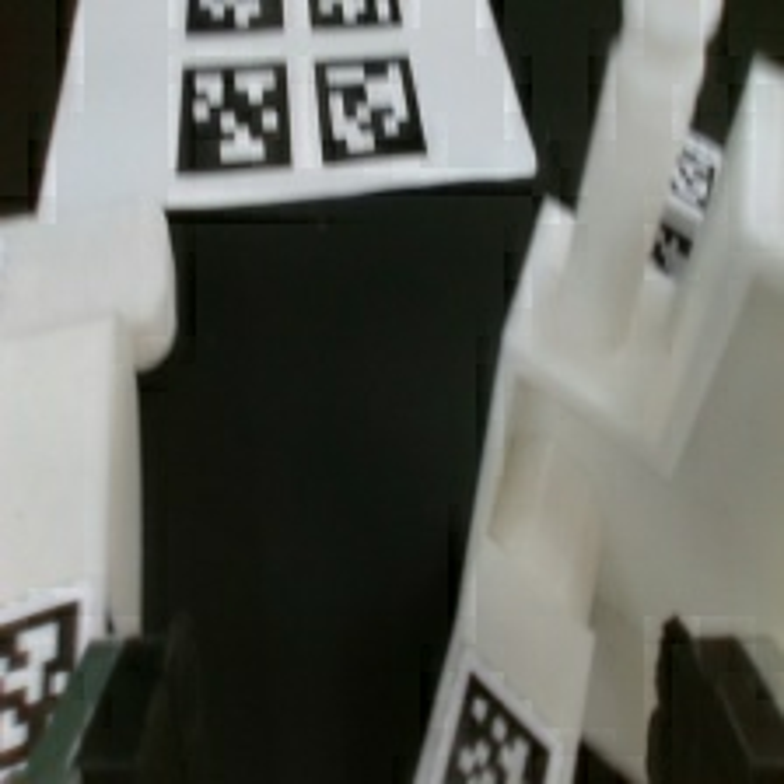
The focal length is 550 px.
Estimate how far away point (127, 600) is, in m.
0.147
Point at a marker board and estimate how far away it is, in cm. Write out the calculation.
Location: (299, 99)
Opposite edges: (63, 108), (511, 88)
Size in pixels = √((511 - 63)² + (108 - 88)²) = 448 px
Actual size ≈ 20.5 cm
Depth = focal length · actual size / size in pixels = 550 · 20.5 / 448 = 25.2 cm
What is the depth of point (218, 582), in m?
0.163
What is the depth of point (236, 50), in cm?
26.9
